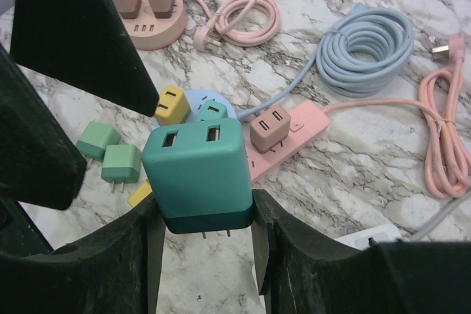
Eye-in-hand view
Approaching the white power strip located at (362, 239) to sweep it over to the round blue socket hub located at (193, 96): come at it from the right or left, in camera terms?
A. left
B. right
B
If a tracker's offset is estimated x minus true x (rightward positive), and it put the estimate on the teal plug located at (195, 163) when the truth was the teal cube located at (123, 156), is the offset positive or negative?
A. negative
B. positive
B
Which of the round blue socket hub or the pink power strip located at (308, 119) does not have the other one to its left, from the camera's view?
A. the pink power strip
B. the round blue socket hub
B
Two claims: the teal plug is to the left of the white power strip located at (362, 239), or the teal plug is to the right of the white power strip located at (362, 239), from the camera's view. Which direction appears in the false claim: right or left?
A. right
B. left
A
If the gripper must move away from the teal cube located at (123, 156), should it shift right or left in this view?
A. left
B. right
B
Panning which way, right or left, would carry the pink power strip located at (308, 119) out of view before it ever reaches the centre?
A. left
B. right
A
